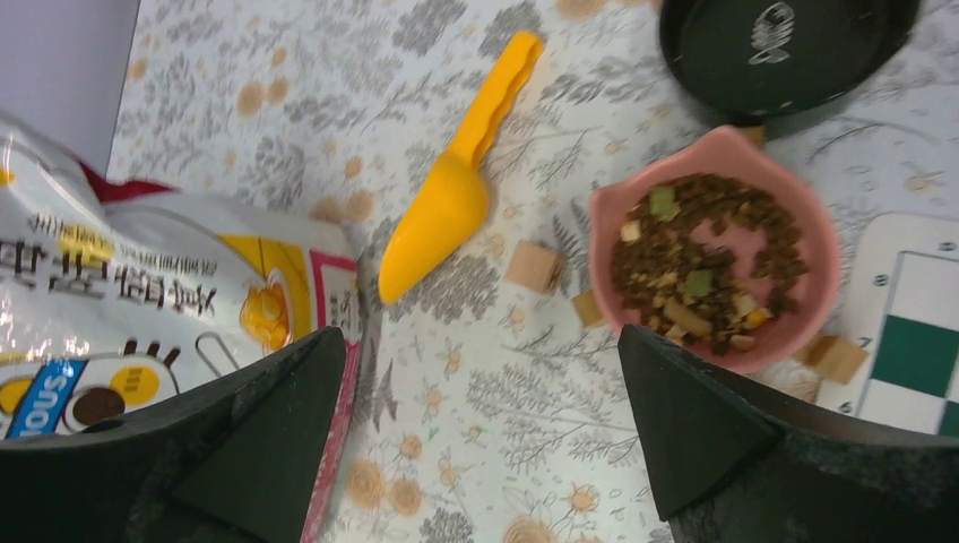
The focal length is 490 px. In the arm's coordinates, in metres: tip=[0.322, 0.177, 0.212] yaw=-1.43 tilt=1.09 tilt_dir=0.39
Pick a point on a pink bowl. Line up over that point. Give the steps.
Pink bowl: pixel (724, 155)
Where the gripper would land: (612, 346)
Offset right in the picture ≈ 0.076 m
Offset up in the picture ≈ 0.103 m
Picture right, in the arm's axes = (cos(yaw), sin(yaw)) = (cos(-1.43), sin(-1.43)) = (0.140, -0.990)
Picture up, in the arm's axes = (-sin(yaw), cos(yaw)) = (0.990, 0.140)
Move = offset right * picture right + offset up * picture up = 0.076 * (0.140, -0.990) + 0.103 * (0.990, 0.140) = (0.113, -0.061) m
Target = tip + move = (0.322, 0.177) + (0.113, -0.061) = (0.435, 0.116) m
Length of the move = sqrt(0.113^2 + (-0.061)^2) = 0.128 m
Already lined up (within 0.02 m)? 0.128 >= 0.02, so no
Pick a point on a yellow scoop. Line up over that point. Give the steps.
Yellow scoop: pixel (445, 217)
Where the gripper would land: (612, 346)
Offset right in the picture ≈ -0.102 m
Offset up in the picture ≈ 0.090 m
Picture right, in the arm's axes = (cos(yaw), sin(yaw)) = (cos(-1.43), sin(-1.43)) = (0.140, -0.990)
Picture up, in the arm's axes = (-sin(yaw), cos(yaw)) = (0.990, 0.140)
Move = offset right * picture right + offset up * picture up = -0.102 * (0.140, -0.990) + 0.090 * (0.990, 0.140) = (0.075, 0.114) m
Target = tip + move = (0.322, 0.177) + (0.075, 0.114) = (0.397, 0.291) m
Length of the move = sqrt(0.075^2 + 0.114^2) = 0.136 m
Already lined up (within 0.02 m)? 0.136 >= 0.02, so no
